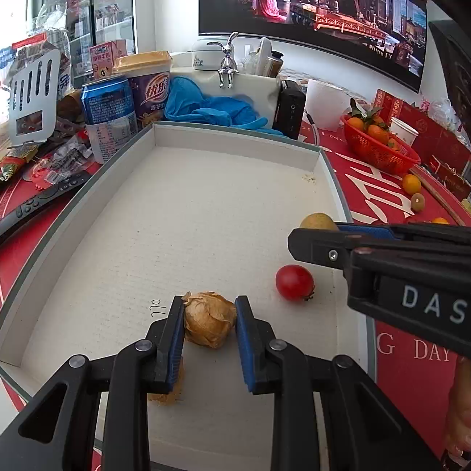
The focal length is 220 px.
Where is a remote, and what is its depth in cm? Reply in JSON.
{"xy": [30, 214], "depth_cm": 17.4}
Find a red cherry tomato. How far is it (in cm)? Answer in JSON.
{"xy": [294, 283], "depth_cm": 12.1}
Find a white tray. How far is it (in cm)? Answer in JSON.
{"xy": [77, 225], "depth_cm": 15.8}
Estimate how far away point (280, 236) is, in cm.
17.0
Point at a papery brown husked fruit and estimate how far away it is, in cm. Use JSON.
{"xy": [209, 319], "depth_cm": 10.0}
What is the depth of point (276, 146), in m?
0.223
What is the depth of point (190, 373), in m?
0.107
